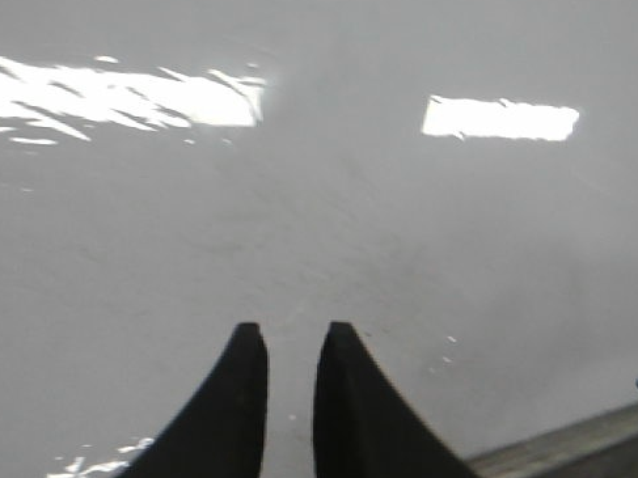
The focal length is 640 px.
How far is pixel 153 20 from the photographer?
30.1cm

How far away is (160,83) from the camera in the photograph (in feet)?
0.968

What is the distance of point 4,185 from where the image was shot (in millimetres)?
246

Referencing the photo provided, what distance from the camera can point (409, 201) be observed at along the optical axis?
1.221 feet

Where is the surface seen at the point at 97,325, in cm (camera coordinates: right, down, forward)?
(-8.7, 3.4, 25.5)

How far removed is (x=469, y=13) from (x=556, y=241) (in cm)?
16.8

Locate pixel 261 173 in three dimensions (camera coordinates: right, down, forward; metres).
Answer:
(-0.028, -0.032, 0.316)

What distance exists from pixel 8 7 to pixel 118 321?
0.457 feet

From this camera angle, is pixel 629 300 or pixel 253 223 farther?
pixel 629 300

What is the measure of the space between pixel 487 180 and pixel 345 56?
12.5 centimetres

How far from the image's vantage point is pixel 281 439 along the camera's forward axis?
0.957 feet

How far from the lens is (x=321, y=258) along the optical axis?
1.071ft

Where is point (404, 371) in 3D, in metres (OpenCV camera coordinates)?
(0.043, 0.067, 0.340)

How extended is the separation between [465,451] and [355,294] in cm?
10.2

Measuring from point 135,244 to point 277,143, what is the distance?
0.307 feet

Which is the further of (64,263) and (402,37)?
(402,37)

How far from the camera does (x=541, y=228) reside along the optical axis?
0.438 metres

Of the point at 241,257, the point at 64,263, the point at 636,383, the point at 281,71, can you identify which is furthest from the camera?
the point at 636,383

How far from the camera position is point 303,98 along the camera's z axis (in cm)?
34.4

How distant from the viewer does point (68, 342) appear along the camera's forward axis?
9.75 inches

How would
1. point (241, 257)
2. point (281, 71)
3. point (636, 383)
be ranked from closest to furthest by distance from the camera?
point (241, 257) < point (281, 71) < point (636, 383)

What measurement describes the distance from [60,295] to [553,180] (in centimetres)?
34.3

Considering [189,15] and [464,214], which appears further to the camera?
[464,214]
